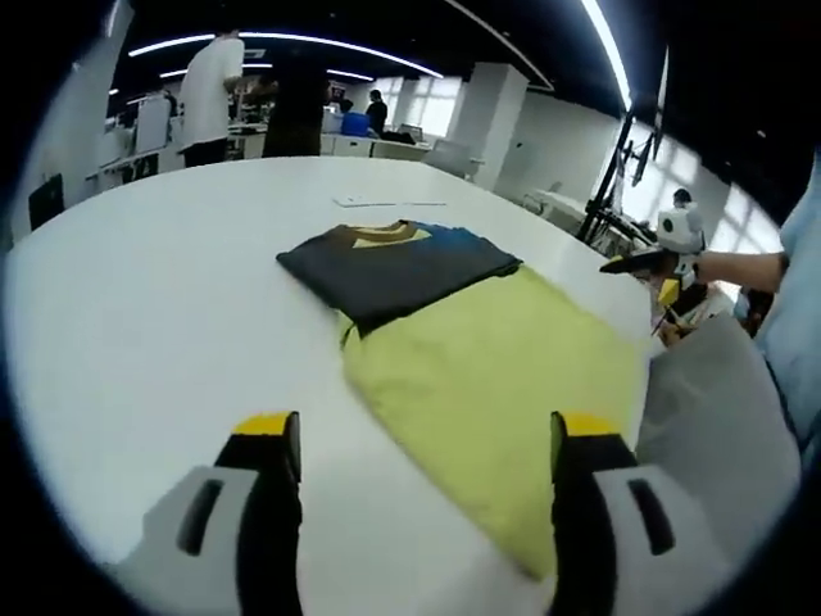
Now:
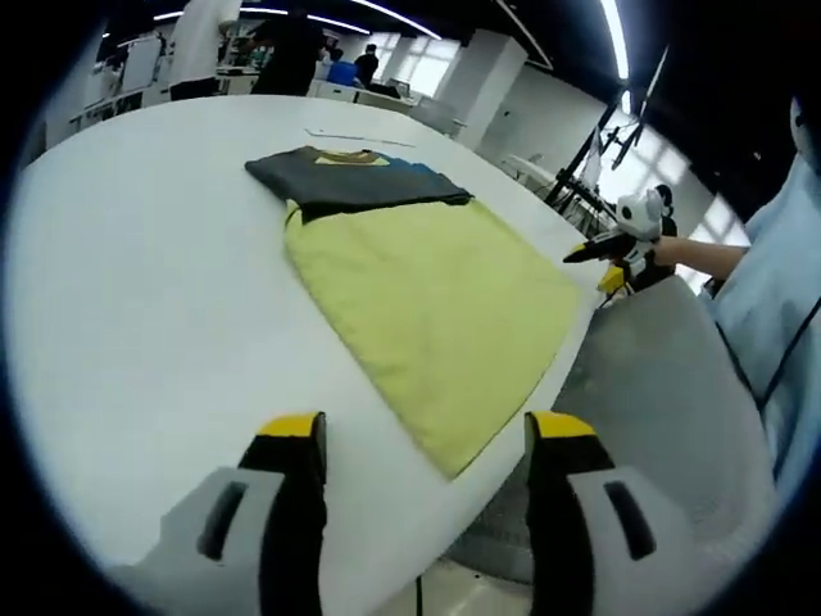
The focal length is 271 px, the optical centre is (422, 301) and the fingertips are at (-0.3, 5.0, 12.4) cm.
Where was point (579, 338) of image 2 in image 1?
[641, 401]
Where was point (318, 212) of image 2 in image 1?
[374, 322]
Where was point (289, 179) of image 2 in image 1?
[332, 278]
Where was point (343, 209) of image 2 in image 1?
[398, 314]
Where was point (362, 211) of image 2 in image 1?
[418, 309]
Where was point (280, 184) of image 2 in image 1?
[323, 286]
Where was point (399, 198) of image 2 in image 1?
[452, 284]
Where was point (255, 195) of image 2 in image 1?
[295, 296]
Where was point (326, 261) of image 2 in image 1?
[394, 391]
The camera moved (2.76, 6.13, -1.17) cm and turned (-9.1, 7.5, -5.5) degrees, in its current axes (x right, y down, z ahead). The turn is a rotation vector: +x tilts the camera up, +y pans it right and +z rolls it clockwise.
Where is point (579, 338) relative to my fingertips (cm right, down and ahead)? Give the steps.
In image 1: (641, 401)
Lens distortion: too large to triangulate
Depth ≈ 29.3 cm
Right of the camera ≈ 19.4 cm
Down from the camera ≈ 4.5 cm
From the fingertips = (right, down, depth) - fingertips = (19.4, 4.5, 29.3) - (-0.3, 5.0, 12.4) = (19.7, -0.5, 16.9) cm
If I closed now, would that point be between the fingertips? no
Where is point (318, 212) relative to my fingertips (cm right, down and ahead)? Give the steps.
In image 1: (374, 322)
Lens distortion: too large to triangulate
Depth ≈ 23.7 cm
Right of the camera ≈ -9.9 cm
Down from the camera ≈ -8.6 cm
From the fingertips = (right, down, depth) - fingertips = (-9.9, -8.6, 23.7) - (-0.3, 5.0, 12.4) = (-9.6, -13.6, 11.3) cm
If I closed now, would that point be between the fingertips? no
